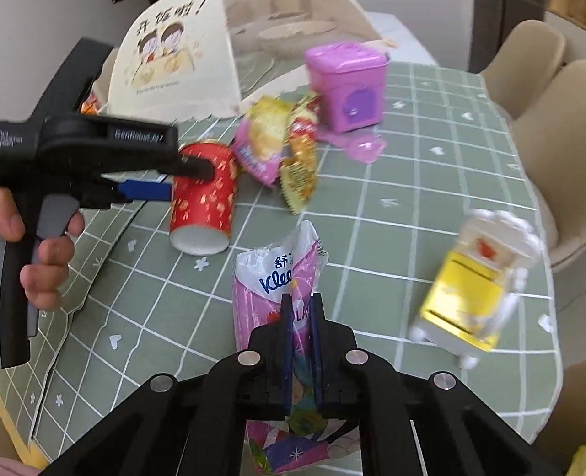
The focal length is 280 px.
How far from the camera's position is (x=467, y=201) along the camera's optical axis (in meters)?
0.23

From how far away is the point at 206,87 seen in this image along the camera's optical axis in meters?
0.40

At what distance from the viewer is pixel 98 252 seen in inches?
10.72

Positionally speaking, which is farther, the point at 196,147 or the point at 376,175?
the point at 376,175

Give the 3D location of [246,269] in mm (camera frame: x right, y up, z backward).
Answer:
(-23, -16, -140)

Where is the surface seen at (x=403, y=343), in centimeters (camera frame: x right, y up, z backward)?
(7.4, -7.2, -17.2)

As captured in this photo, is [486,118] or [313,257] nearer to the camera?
[313,257]

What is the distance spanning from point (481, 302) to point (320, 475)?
149mm

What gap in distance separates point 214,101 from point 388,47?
404mm

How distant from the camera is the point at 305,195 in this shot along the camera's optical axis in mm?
252

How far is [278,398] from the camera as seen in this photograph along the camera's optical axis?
6.7 centimetres

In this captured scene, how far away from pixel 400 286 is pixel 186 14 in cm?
53.4

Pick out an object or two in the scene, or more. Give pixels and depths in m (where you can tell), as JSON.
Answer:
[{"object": "purple toy bin", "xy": [349, 85], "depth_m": 0.261}, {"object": "pink Kleenex tissue pack", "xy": [271, 273], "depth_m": 0.131}, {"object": "cup", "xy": [202, 200], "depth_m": 0.214}, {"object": "cream food cover", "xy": [180, 58], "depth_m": 0.388}, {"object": "pink film scrap", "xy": [358, 147]}, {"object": "wrappers", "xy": [280, 149], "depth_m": 0.284}]

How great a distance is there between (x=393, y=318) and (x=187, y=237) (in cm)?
17.3

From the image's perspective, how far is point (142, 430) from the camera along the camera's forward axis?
47 mm

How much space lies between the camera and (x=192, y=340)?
198 mm

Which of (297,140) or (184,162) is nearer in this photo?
(184,162)

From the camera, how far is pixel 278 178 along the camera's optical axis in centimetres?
28.4
